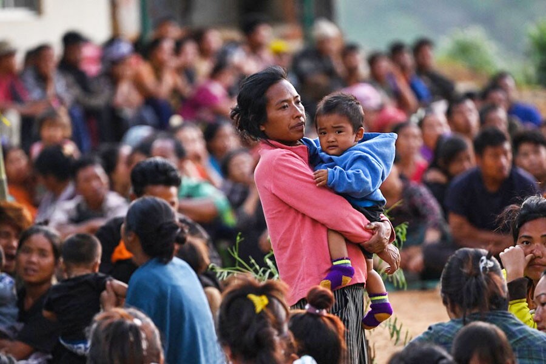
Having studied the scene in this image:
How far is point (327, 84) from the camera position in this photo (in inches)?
1062

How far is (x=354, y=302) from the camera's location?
8.81 metres

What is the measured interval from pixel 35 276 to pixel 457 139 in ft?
26.1

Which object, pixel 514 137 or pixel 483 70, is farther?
pixel 483 70

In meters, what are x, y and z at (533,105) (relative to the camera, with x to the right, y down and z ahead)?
(4.23, -1.24, 30.78)

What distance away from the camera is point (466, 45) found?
46.0 m

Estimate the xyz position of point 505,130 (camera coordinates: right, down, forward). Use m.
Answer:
(2.72, -0.61, 22.20)

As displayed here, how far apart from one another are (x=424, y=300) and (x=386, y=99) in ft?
34.5

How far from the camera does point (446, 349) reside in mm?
8176

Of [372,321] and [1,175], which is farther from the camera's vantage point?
[1,175]

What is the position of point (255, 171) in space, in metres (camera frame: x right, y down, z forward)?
(-0.08, -0.05, 8.93)

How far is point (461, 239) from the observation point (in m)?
17.9

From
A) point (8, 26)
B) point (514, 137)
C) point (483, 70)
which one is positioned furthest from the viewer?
point (483, 70)

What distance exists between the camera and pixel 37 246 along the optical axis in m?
12.4

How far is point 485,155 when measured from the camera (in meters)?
17.2

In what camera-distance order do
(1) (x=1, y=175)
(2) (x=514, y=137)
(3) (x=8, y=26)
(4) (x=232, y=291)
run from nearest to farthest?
(4) (x=232, y=291), (1) (x=1, y=175), (2) (x=514, y=137), (3) (x=8, y=26)

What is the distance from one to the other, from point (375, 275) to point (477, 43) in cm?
3771

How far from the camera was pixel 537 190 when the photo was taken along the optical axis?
39.5 ft

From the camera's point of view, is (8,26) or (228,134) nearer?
(228,134)

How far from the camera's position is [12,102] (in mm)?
21875

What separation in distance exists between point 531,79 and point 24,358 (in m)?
27.1

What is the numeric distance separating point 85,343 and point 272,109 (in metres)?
2.73

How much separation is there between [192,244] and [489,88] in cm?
1611
